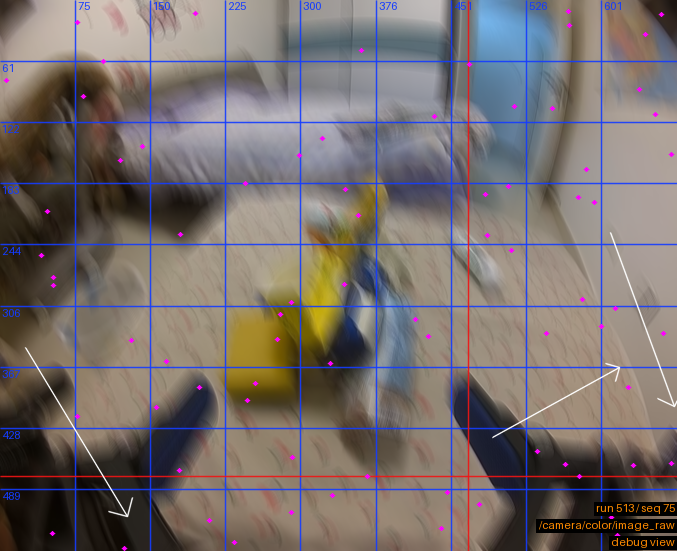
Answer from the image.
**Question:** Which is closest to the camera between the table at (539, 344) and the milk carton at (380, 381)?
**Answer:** The milk carton

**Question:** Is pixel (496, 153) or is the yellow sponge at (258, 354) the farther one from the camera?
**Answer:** Pixel (496, 153)

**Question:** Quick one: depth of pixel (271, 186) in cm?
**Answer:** About 67.7 cm

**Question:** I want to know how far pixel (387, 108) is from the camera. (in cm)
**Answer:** About 144.9 cm

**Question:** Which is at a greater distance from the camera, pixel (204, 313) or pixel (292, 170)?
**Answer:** Pixel (292, 170)

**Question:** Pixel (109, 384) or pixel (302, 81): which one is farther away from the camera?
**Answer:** Pixel (302, 81)

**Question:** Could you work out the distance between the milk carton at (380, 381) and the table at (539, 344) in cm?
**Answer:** About 25.2 cm

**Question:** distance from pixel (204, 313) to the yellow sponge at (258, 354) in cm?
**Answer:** About 12.0 cm

